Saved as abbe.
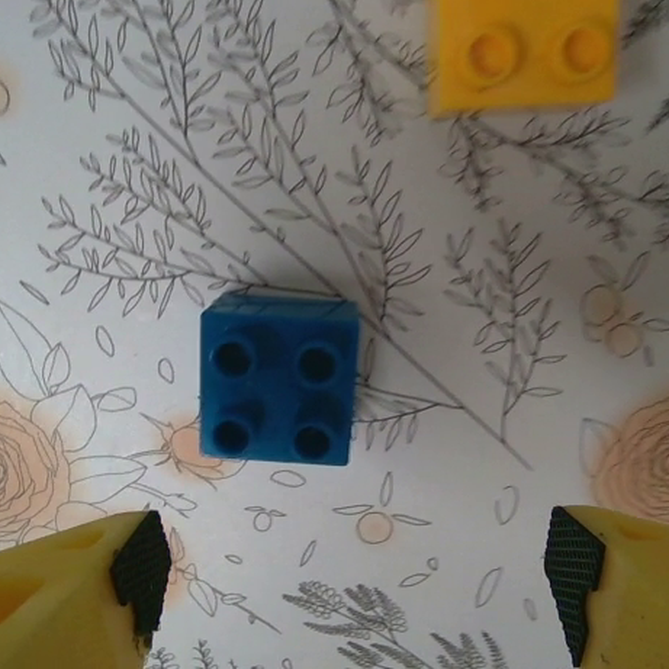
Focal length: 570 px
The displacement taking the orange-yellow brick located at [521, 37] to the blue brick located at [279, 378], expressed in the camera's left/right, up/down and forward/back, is 4.4 cm left, 6.1 cm down and 1.4 cm forward.
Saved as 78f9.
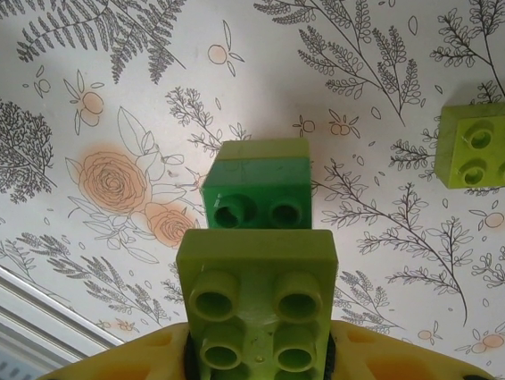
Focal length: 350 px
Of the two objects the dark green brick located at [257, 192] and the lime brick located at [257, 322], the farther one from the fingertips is the dark green brick.
